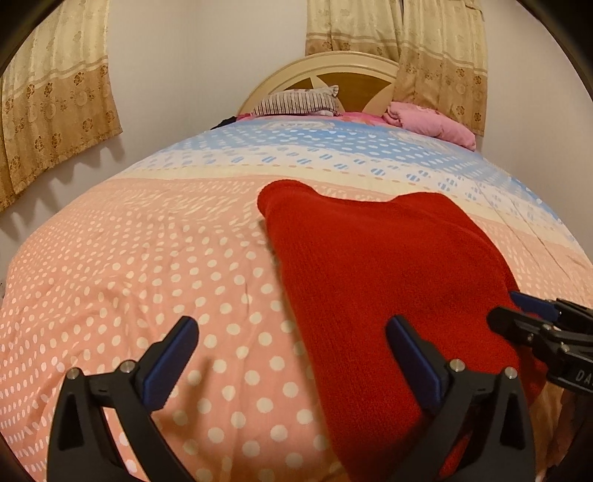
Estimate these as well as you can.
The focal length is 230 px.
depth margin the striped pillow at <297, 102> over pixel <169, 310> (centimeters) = 107.9
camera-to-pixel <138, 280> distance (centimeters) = 18.6
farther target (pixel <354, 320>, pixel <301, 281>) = pixel <301, 281>
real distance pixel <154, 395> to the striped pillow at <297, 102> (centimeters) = 157.1
